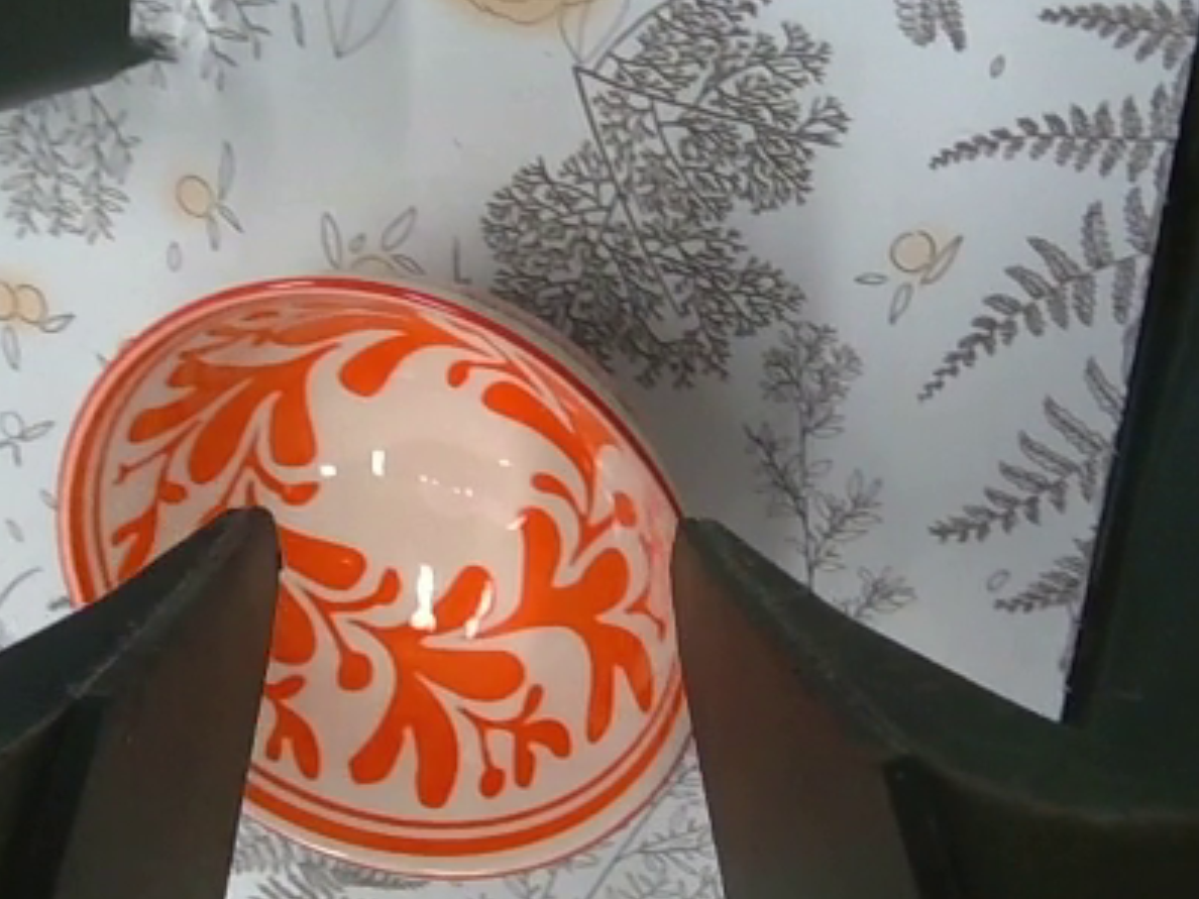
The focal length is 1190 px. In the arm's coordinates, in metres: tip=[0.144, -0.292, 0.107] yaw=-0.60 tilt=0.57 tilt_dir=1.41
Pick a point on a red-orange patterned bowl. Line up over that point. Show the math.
Red-orange patterned bowl: pixel (386, 567)
Going straight down, the gripper lands at: (598, 327)
Gap right in the picture ≈ -0.037 m
Gap up in the picture ≈ -0.047 m
Picture right, in the arm's axes = (cos(yaw), sin(yaw)) = (cos(-0.60), sin(-0.60)) = (0.825, -0.565)
Picture up, in the arm's axes = (-sin(yaw), cos(yaw)) = (0.565, 0.825)
Move = gap right × picture right + gap up × picture up = -0.037 × (0.825, -0.565) + (-0.047) × (0.565, 0.825) = (-0.057, -0.018) m
New position = tip + move = (0.144, -0.292) + (-0.057, -0.018) = (0.087, -0.310) m
Distance to move = √((-0.057)² + (-0.018)²) = 0.060 m
Lined up already (within 0.02 m)? 0.060 ≥ 0.02, so no
